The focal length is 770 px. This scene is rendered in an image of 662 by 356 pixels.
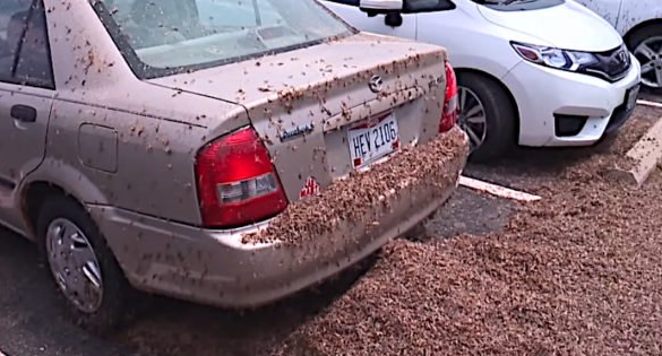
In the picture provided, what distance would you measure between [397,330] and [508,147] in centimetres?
255

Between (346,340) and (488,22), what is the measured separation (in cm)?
299

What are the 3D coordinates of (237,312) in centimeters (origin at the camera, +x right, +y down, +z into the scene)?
(-42, 60, 341)

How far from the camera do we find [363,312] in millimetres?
3238

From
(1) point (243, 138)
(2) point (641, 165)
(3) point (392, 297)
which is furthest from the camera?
(2) point (641, 165)

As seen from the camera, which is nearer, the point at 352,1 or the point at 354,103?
the point at 354,103

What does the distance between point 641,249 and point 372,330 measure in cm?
167

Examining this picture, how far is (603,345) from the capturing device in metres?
3.12

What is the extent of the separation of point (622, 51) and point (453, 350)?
3.43 m

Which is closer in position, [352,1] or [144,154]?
[144,154]

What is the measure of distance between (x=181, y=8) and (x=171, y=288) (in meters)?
1.28

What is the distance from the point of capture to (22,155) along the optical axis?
3383 mm

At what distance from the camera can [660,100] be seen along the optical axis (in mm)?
7326

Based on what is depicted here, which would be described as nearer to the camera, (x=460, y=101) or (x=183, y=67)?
(x=183, y=67)

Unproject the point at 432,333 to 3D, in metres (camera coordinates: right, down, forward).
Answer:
(0.41, 0.63, 3.12)

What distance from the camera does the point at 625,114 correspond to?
5.43m

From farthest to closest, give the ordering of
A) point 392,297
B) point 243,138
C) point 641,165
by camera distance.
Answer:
point 641,165 > point 392,297 > point 243,138

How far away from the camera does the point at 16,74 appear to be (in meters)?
3.47

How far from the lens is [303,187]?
2.95m

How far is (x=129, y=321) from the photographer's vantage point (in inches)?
132

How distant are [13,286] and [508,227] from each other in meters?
2.65

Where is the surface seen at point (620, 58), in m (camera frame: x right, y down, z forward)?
(2.07, -0.86, 5.49)

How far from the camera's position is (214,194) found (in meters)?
2.72
